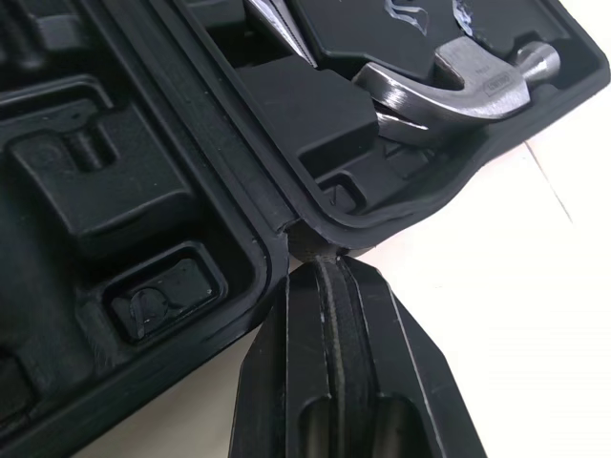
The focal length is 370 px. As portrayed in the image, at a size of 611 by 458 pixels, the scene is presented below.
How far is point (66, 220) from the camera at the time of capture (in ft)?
0.290

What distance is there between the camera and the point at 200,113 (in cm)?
10.0

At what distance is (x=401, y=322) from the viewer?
68mm

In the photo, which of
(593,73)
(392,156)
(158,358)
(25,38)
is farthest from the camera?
(593,73)

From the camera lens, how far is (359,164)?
0.418 ft

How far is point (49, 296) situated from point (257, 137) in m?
0.063

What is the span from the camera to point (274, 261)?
0.086 m

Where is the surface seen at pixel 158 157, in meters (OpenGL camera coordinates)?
(-0.038, 0.018, -0.097)

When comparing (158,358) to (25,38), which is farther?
(25,38)

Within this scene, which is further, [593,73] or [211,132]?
[593,73]

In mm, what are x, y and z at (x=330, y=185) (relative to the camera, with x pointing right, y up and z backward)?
(8, 14, -121)

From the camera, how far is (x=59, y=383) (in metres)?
0.079

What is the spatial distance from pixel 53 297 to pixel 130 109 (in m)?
0.051

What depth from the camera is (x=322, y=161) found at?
116 mm

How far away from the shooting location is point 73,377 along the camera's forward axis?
8.0 cm

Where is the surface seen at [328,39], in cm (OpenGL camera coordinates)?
(0.8, 6.7, -13.3)

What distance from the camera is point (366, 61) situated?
0.135 meters

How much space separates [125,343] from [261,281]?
36mm

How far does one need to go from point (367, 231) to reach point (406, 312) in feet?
0.103

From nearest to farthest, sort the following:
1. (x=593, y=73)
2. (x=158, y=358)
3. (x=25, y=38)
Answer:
(x=158, y=358) → (x=25, y=38) → (x=593, y=73)

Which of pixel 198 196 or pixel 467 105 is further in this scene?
pixel 467 105

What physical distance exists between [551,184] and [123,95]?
0.670ft

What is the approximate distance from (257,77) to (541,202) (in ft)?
0.521
